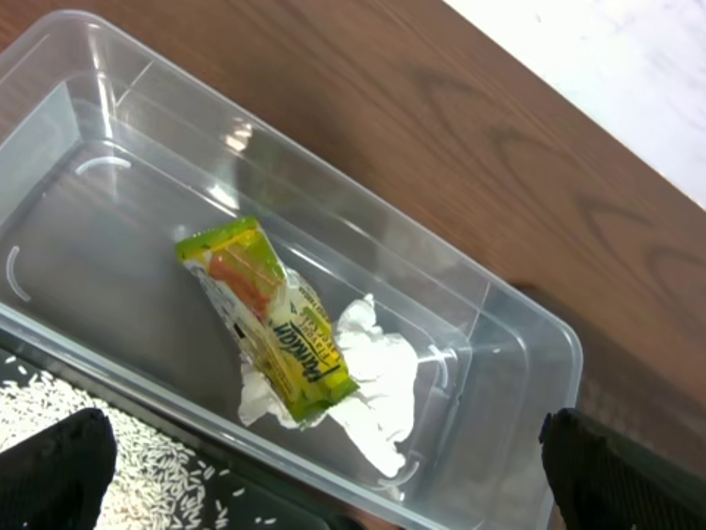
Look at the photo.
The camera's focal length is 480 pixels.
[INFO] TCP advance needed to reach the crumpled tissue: 16.1 centimeters.
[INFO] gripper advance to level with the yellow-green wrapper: 17.0 centimeters.
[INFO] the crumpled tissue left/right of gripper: Right.
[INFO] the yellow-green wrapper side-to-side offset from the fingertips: 3.4 centimeters left.
